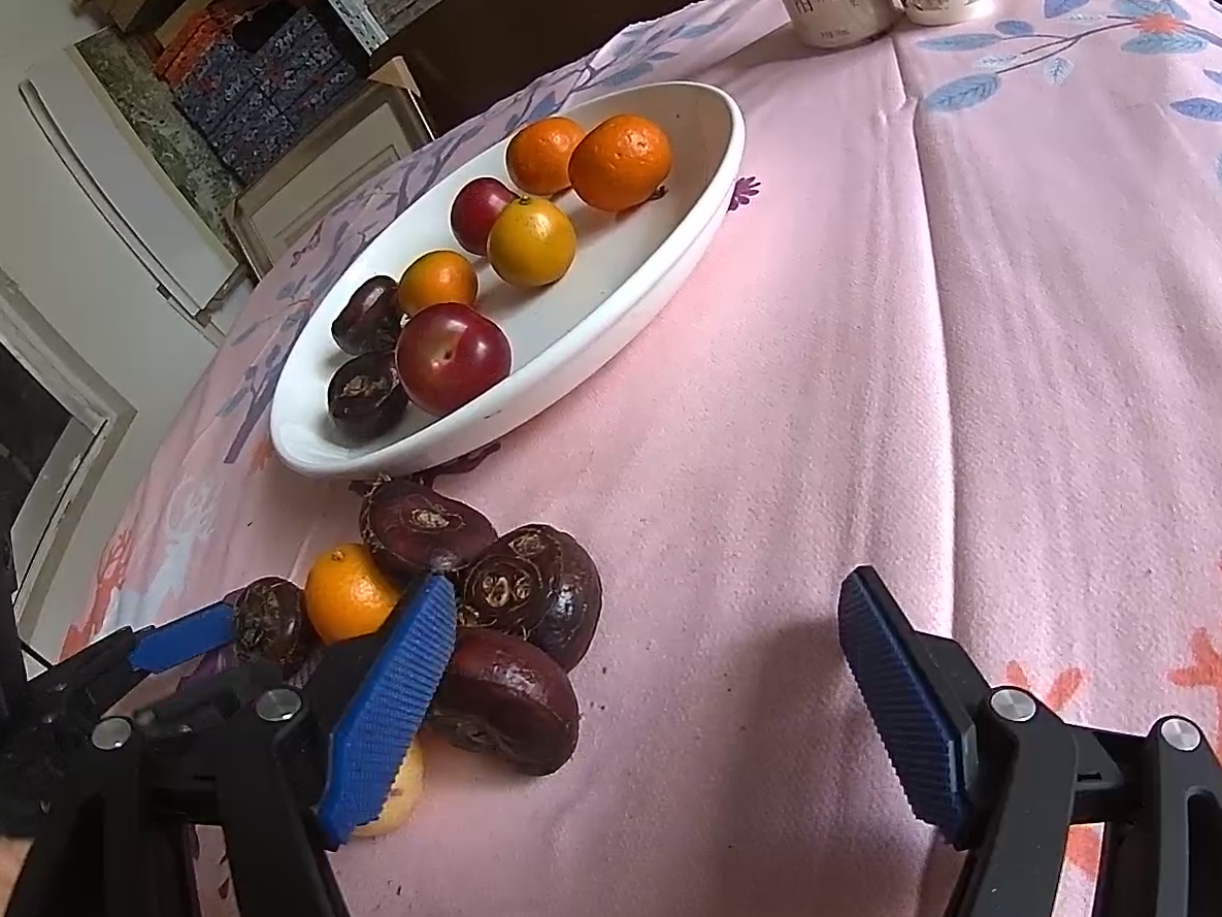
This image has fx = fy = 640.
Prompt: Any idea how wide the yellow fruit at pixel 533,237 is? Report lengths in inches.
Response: about 1.4 inches

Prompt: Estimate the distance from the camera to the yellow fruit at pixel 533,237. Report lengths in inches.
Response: about 9.6 inches

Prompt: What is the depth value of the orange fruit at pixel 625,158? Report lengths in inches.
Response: about 9.8 inches

